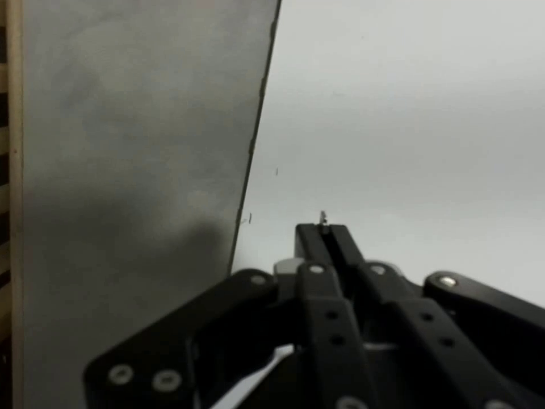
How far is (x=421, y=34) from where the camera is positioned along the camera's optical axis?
0.234m

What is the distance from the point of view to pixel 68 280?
11.87 inches

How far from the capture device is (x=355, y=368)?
0.079m

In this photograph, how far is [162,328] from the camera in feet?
0.320

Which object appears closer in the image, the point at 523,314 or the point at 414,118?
the point at 523,314

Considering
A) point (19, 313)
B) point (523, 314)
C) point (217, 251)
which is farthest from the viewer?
point (19, 313)

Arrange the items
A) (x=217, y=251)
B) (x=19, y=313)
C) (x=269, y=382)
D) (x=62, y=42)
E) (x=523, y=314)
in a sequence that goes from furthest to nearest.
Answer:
(x=19, y=313), (x=217, y=251), (x=62, y=42), (x=523, y=314), (x=269, y=382)

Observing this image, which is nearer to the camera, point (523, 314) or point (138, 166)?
point (523, 314)

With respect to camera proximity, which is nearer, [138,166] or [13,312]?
[138,166]

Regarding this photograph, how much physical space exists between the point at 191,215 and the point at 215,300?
0.175 metres

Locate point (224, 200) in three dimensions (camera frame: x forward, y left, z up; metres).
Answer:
(0.274, 0.032, 0.003)

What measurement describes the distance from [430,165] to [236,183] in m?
0.121

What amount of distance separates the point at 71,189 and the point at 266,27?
165mm

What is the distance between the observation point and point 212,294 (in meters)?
0.112

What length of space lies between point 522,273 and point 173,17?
0.274m

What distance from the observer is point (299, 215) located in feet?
0.900

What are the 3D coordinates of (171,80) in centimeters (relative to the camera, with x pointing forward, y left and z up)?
(24.8, 6.1, 7.4)

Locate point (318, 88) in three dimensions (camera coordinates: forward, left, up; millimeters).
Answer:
(245, -27, 68)

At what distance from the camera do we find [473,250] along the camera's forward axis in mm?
281

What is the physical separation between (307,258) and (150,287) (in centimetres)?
19.1

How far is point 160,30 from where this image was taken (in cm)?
23.8

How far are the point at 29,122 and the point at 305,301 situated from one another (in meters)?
0.239

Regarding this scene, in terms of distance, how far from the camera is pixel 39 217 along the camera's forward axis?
28.4cm
